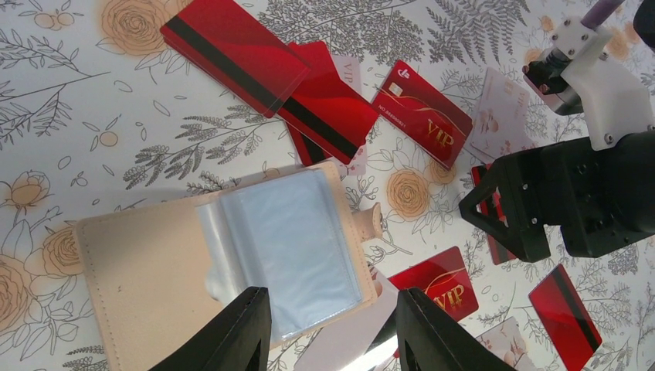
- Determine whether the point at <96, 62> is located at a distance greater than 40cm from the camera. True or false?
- false
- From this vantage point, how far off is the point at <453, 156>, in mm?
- approx. 282mm
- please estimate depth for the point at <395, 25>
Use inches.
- approx. 11.2in
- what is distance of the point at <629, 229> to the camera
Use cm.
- approx. 19.0cm
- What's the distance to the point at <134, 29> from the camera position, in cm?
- approx. 21.0cm
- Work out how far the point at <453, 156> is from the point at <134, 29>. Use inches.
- approx. 9.9in
